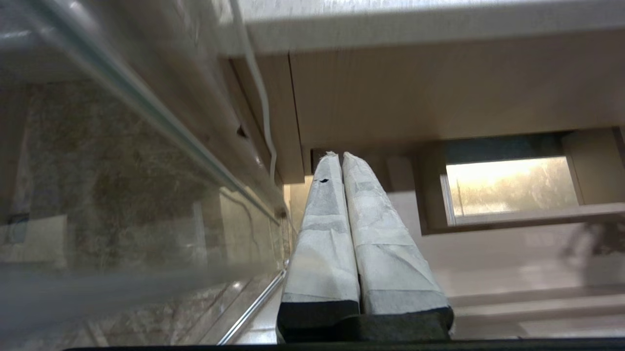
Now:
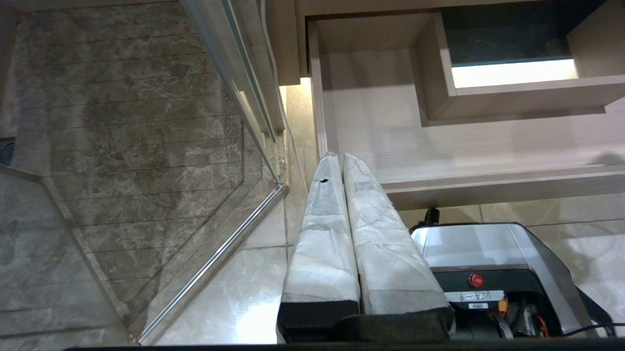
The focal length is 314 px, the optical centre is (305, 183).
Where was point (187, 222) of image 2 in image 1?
[195, 305]
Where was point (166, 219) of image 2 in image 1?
[175, 301]
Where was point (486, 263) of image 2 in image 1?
out of view
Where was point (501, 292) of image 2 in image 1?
out of view
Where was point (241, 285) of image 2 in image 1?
out of view
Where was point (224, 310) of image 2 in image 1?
out of view
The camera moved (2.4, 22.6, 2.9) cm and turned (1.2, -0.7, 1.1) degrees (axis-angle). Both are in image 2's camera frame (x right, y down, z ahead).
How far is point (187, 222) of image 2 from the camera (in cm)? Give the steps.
Match in image 1: (195, 305)
Lens distortion: small
Corrected for the turn = (195, 305) rotated by (-1.2, 0.7, -1.1) degrees = (201, 314)
Shift in y = 314 - 222 = 92 px
Pixels from centre = 314 - 183 = 131 px
Depth = (focal length · move down - pixels from centre · move ahead) / shift = (314 · 22.6 - 131 · 2.9) / 92 = (7096.4 - 379.9) / 92 = 6716.5 / 92 = 73.0 cm
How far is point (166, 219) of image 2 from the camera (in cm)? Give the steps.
Match in image 1: (175, 301)
Lens distortion: small
Corrected for the turn = (175, 301) rotated by (-1.2, 0.7, -1.1) degrees = (181, 310)
Shift in y = 310 - 219 = 91 px
Pixels from centre = 310 - 183 = 127 px
Depth = (focal length · move down - pixels from centre · move ahead) / shift = (314 · 22.6 - 127 · 2.9) / 91 = (7096.4 - 368.3) / 91 = 6728.1 / 91 = 73.9 cm
